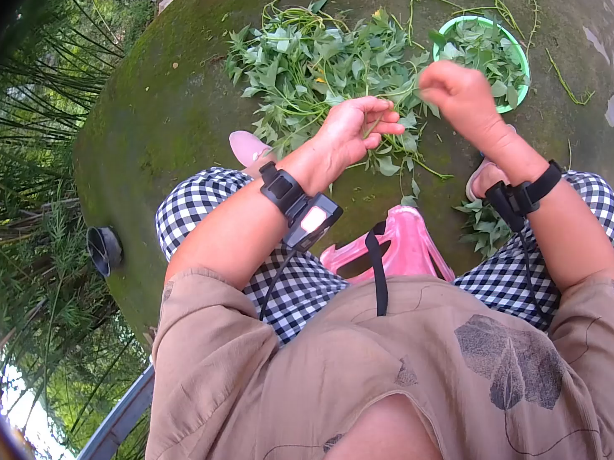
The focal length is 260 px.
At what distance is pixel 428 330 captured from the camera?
204 millimetres

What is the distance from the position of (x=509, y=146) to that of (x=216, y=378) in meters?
0.354

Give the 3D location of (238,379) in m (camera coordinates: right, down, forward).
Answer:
(-0.058, 0.116, 0.172)

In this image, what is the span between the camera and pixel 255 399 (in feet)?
0.545

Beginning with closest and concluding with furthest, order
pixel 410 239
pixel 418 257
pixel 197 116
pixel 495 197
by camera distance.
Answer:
pixel 495 197, pixel 418 257, pixel 410 239, pixel 197 116

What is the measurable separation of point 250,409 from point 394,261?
0.434 metres

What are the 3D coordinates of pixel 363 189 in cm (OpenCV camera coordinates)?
(16.3, -11.8, 73.0)

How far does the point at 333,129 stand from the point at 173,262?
0.806 ft

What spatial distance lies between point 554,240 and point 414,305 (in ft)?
0.618

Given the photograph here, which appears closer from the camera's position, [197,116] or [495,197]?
[495,197]

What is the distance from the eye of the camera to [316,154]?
29.1 centimetres

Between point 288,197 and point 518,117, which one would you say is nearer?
point 288,197

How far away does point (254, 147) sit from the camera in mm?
717

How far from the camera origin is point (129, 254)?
48.82 inches

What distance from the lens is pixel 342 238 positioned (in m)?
0.785

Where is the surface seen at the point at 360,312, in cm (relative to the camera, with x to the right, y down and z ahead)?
(6.2, 10.0, 29.3)

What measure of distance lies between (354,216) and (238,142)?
1.397 feet

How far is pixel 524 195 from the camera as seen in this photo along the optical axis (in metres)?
0.210

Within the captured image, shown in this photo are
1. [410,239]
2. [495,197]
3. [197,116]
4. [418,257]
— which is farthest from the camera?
[197,116]

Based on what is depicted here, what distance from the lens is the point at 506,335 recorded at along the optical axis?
0.180 m

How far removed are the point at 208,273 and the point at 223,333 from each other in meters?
0.072

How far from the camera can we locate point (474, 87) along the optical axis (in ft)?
0.669
